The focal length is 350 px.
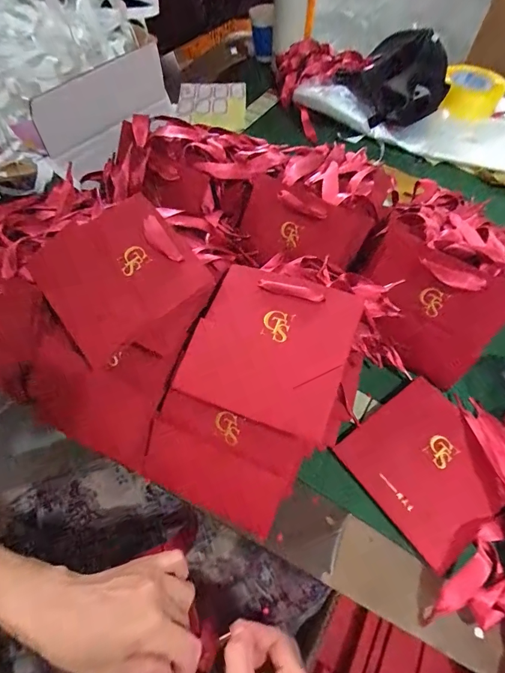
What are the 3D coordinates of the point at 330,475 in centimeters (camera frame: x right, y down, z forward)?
(8.1, 14.3, 36.0)

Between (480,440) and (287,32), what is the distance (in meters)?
0.803

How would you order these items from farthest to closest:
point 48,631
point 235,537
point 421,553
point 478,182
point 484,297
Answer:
point 478,182 > point 235,537 > point 484,297 > point 421,553 > point 48,631

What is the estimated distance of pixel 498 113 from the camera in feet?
2.207

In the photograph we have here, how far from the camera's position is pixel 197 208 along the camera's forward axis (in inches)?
17.76

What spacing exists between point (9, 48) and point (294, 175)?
0.319 metres

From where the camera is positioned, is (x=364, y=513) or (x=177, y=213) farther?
(x=177, y=213)

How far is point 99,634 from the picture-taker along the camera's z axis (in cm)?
25.2

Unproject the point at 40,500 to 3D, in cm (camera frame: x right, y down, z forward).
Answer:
(-25.3, 19.7, 42.5)

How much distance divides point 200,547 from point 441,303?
379mm

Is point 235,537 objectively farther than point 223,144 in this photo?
No

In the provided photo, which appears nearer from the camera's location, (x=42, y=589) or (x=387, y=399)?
(x=42, y=589)

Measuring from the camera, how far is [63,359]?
419 millimetres

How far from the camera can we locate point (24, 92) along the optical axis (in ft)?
1.207

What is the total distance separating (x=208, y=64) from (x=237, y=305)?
2.401 feet

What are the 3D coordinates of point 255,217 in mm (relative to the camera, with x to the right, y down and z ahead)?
(4, -152, 449)

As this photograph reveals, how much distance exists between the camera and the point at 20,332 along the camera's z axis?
40.3 centimetres

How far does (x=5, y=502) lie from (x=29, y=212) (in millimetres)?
346

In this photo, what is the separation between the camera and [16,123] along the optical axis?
398mm

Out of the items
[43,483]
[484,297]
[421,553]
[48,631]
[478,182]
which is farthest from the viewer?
[478,182]

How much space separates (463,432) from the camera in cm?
36.9

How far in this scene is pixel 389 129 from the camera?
2.063ft

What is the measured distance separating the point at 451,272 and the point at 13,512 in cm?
55.5
